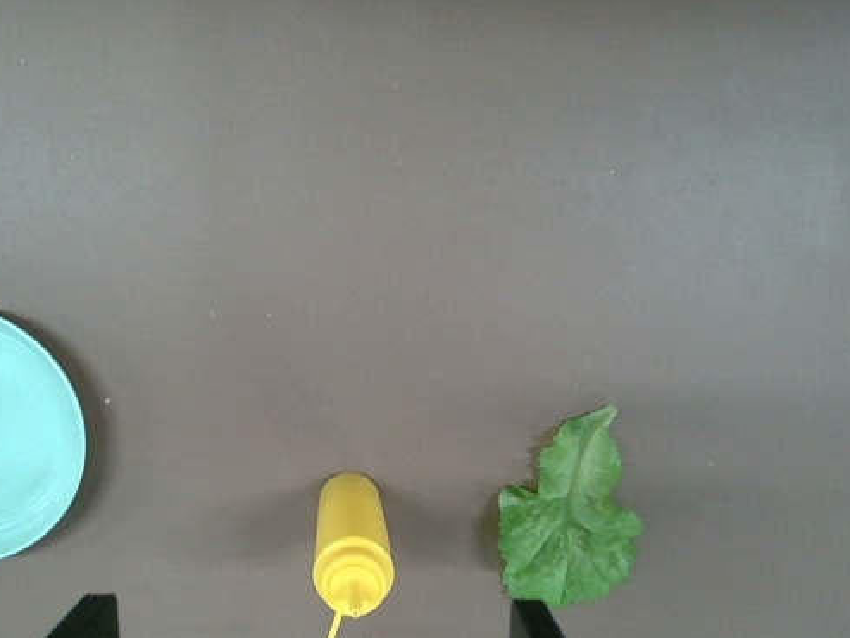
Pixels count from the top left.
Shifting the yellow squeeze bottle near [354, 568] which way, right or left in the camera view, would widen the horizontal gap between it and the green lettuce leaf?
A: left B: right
A: left
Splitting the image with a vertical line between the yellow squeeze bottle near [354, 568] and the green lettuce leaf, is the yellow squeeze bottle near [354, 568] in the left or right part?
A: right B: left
B: left
